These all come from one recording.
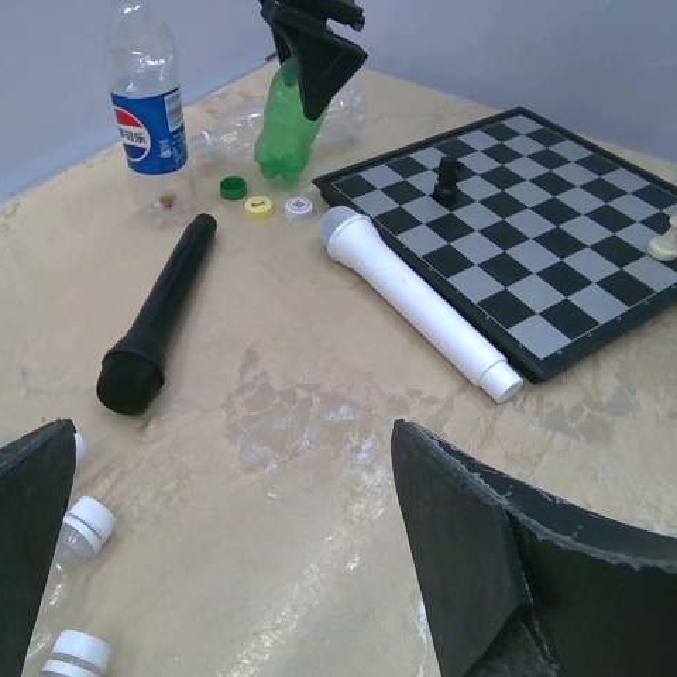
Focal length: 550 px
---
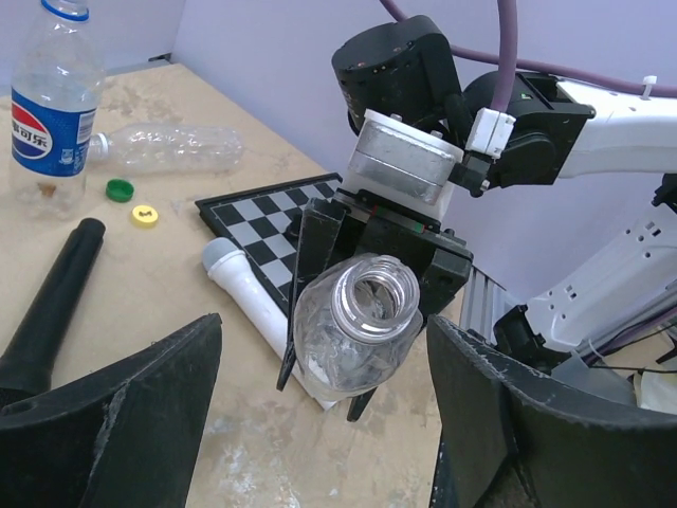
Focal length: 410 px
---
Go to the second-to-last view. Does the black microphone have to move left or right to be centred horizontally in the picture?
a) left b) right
b
